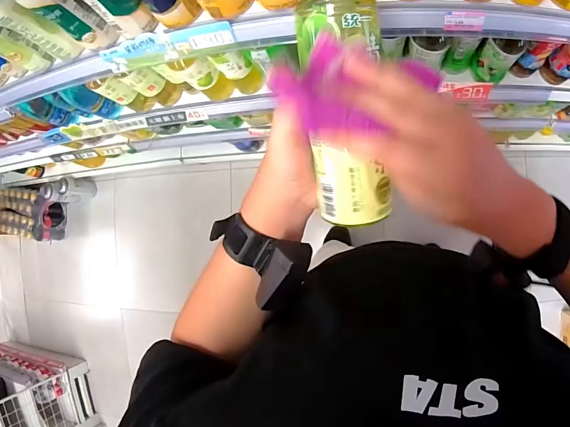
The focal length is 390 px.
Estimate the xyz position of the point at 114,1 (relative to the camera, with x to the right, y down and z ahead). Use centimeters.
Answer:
(-20.6, -23.8, 36.5)

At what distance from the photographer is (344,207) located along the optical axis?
0.29 metres

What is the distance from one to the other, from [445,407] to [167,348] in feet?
0.89

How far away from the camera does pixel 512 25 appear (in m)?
0.37

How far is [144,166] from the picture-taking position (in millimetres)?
1452

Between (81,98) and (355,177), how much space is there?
2.150 feet

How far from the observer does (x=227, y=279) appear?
1.168 feet

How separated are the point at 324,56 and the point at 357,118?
0.05m

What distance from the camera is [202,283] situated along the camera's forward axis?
0.38m

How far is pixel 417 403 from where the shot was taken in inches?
7.12

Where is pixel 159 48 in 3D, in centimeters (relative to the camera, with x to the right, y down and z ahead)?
(-16.9, -21.2, 45.3)

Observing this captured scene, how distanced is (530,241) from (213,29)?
1.332 ft

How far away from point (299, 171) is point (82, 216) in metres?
1.60

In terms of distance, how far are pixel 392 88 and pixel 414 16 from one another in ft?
0.75

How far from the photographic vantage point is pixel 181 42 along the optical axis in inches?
17.46

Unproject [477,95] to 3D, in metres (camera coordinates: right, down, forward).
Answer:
(0.346, -0.218, 0.615)

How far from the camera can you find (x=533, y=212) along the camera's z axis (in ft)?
0.77

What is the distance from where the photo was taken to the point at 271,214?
0.33 m
